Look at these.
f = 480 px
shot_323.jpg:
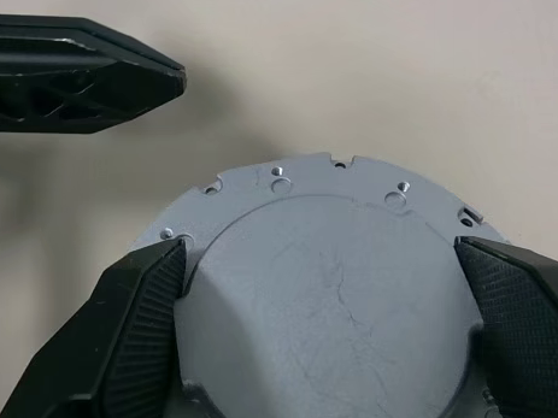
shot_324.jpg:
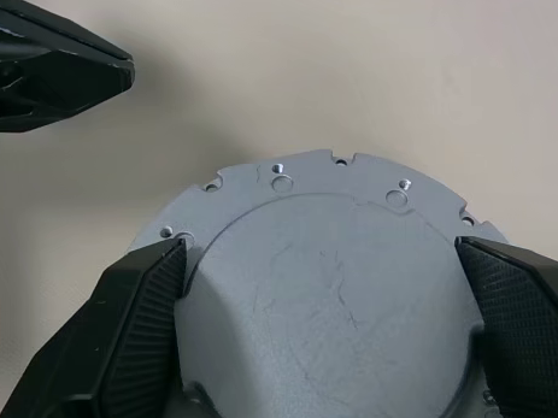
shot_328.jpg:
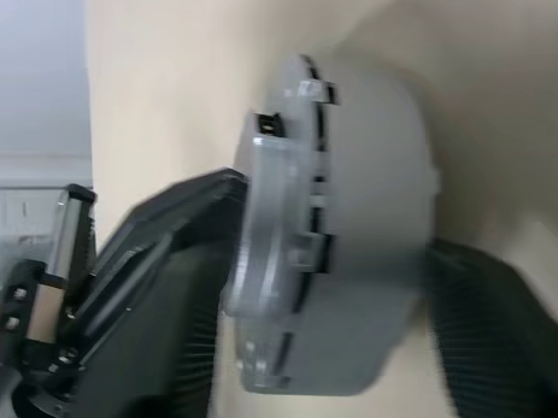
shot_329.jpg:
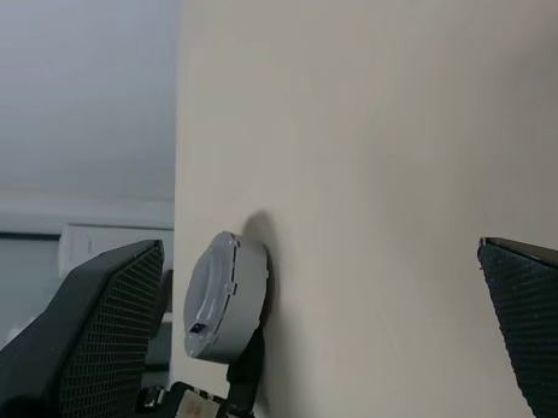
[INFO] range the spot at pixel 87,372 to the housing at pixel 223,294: 259 millimetres
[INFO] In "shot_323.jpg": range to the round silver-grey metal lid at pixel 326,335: 87 millimetres
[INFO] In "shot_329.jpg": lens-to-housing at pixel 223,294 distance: 318 millimetres
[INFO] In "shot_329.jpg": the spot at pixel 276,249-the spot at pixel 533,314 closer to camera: the spot at pixel 533,314
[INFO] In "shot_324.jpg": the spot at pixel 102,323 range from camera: 65 millimetres
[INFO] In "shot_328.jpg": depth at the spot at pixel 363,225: 90 millimetres
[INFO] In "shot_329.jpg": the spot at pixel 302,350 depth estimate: 289 millimetres
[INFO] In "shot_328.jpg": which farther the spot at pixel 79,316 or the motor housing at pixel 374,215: the spot at pixel 79,316
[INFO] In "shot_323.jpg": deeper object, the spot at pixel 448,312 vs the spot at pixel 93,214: the spot at pixel 93,214
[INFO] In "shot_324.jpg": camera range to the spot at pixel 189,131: 159 millimetres
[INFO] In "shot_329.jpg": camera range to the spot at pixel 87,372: 62 millimetres
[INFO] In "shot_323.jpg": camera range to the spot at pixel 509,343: 80 millimetres
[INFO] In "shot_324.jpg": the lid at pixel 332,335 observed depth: 86 millimetres
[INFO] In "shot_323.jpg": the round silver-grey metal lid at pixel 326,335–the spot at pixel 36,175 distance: 140 millimetres
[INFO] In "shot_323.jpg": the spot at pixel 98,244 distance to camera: 157 millimetres
